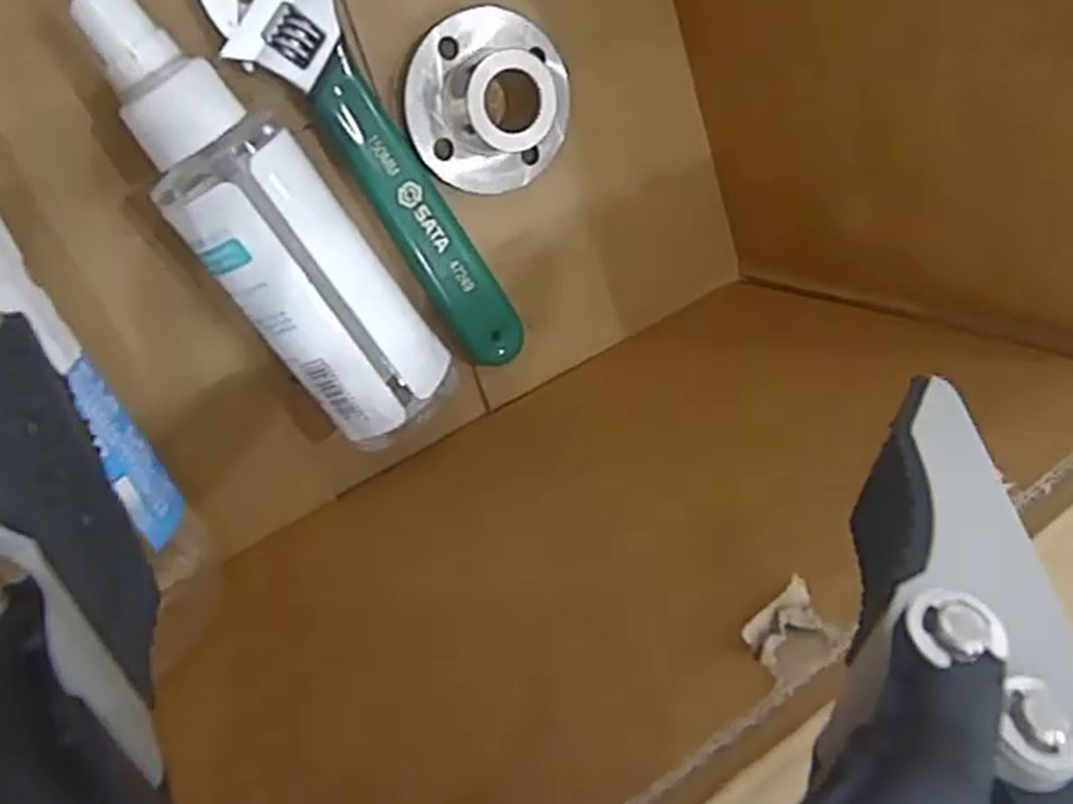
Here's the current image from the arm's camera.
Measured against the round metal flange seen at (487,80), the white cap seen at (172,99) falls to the left in the image.
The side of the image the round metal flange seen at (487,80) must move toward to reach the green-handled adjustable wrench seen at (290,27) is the left.
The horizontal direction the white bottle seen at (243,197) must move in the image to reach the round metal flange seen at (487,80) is right.
